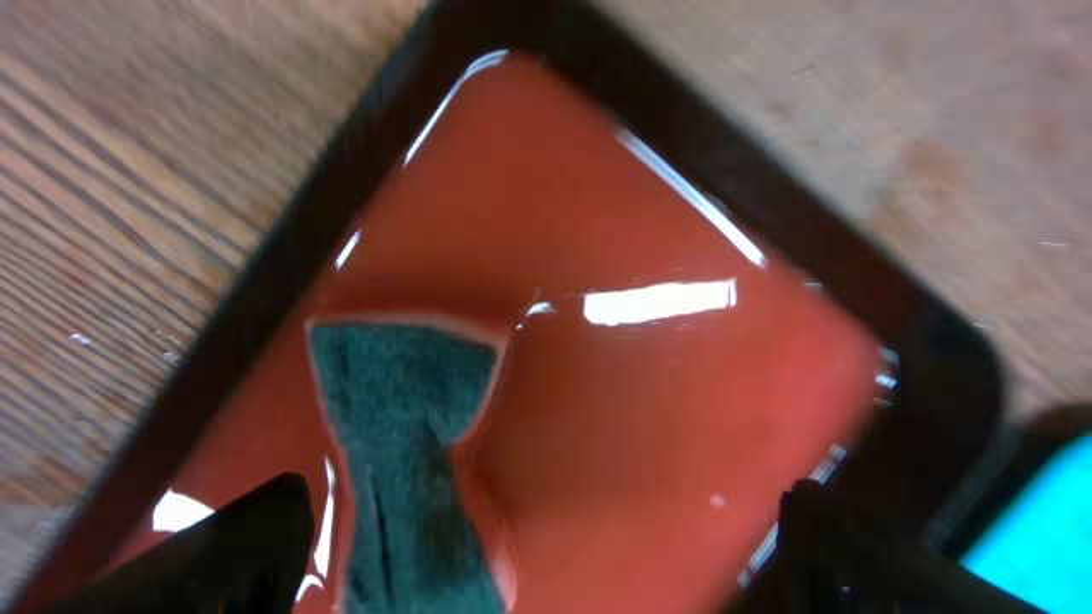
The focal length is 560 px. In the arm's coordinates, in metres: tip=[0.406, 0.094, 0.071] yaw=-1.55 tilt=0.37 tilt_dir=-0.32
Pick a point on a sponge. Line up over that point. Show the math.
Sponge: pixel (403, 374)
Going straight down, the gripper lands at: (511, 391)
Error right in the image ~ -0.029 m
Error up in the image ~ 0.012 m
Image right, in the arm's axes = (cos(yaw), sin(yaw)) = (cos(-1.55), sin(-1.55)) = (0.021, -1.000)
Image up, in the arm's axes = (-sin(yaw), cos(yaw)) = (1.000, 0.021)
Move = error right * image right + error up * image up = -0.029 * (0.021, -1.000) + 0.012 * (1.000, 0.021) = (0.011, 0.029) m
Target = tip + move = (0.406, 0.094) + (0.011, 0.029) = (0.417, 0.123) m
Distance to move = sqrt(0.011**2 + 0.029**2) = 0.031 m
Lined up before moving (within 0.02 m)? 0.031 >= 0.02, so no
